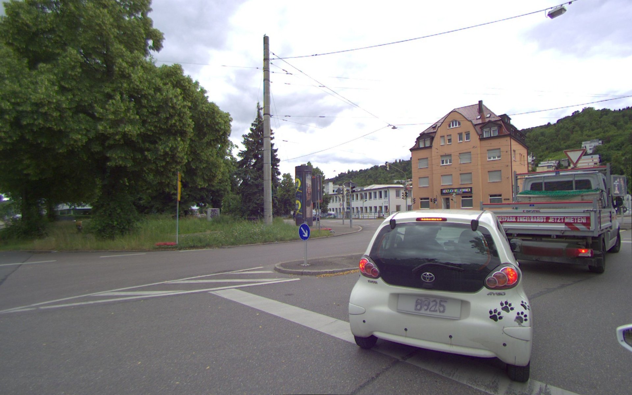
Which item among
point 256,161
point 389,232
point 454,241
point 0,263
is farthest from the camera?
point 256,161

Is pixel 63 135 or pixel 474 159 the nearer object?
pixel 63 135

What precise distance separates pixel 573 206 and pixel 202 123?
1710cm

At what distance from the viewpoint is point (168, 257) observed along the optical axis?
10.4 meters

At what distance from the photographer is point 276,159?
32.3m

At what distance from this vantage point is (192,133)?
60.2ft

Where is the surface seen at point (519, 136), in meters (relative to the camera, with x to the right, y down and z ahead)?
(34.72, -10.58, 56.00)

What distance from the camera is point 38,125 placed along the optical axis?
15.2 metres

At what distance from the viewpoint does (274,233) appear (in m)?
17.3

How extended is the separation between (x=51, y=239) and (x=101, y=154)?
4.44 m

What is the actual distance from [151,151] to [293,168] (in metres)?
12.9

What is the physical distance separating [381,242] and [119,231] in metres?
17.1

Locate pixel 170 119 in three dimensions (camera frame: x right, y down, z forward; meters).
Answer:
(-6.84, -3.57, 15.00)

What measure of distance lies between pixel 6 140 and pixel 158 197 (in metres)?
23.0

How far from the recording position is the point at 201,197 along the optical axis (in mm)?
36152

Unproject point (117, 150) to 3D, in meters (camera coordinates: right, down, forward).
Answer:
(-8.91, -2.11, 14.36)

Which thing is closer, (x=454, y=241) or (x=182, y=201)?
(x=454, y=241)

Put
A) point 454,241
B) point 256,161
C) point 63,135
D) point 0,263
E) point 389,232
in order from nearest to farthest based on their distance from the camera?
point 454,241, point 389,232, point 0,263, point 63,135, point 256,161

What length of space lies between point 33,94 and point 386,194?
64850 mm

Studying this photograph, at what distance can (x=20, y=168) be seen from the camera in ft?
62.6

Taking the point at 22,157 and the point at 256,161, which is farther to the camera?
the point at 256,161

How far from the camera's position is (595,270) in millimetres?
7033

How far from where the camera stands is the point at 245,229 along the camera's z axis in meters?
17.3
